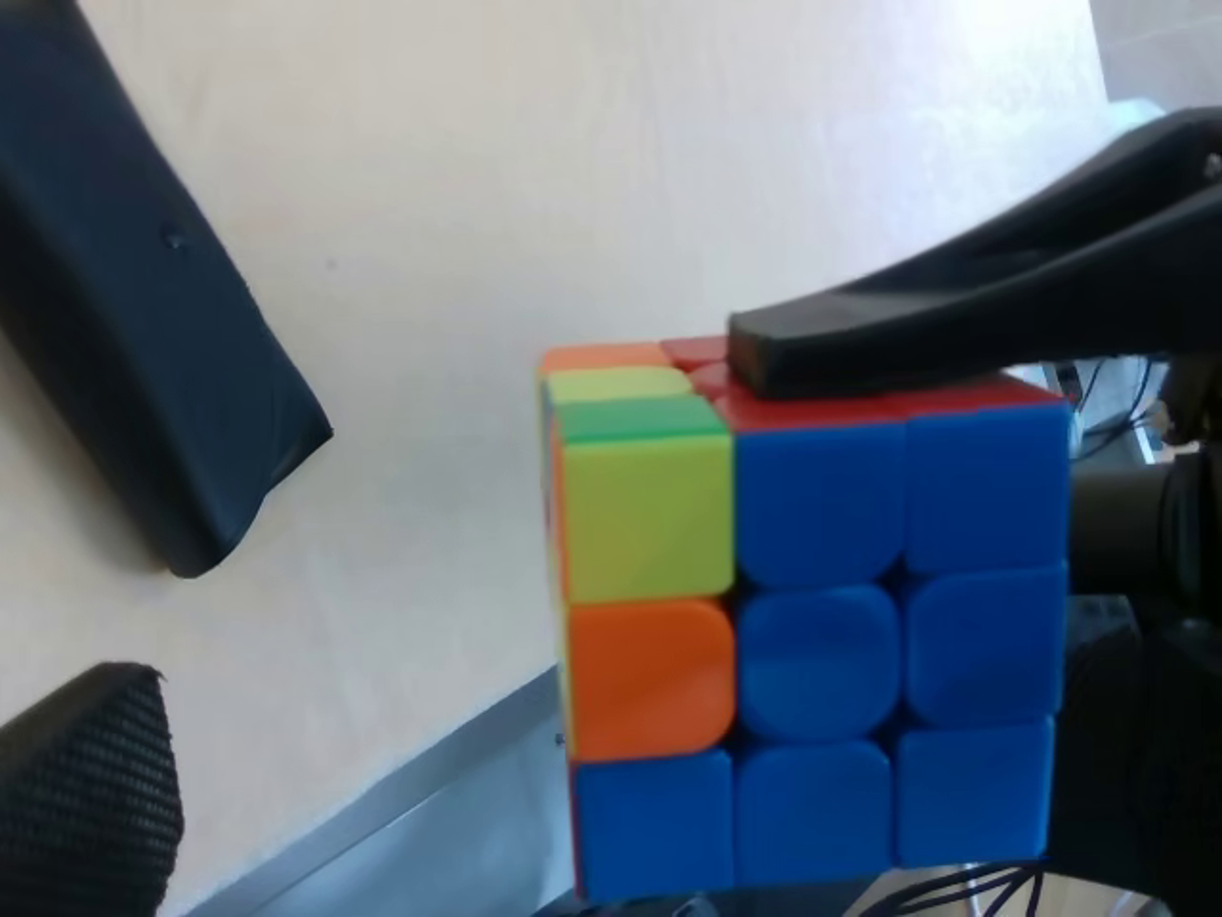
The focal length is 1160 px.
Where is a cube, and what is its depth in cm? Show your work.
Pixel: (841, 650)
Edge pixels: (740, 669), (900, 659)
Apparent size = sqrt((900 - 740)**2 + (669 - 659)**2) = 160 px
Real size ~ 1.8 cm
Distance from the camera = focal length * real size / apparent size = 1160 * 1.8 / 160 = 13.1 cm
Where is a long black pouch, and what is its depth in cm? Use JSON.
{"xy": [153, 325], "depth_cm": 33.8}
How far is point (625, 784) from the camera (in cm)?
13.4
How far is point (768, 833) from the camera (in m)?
0.136
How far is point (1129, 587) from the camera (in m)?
0.508
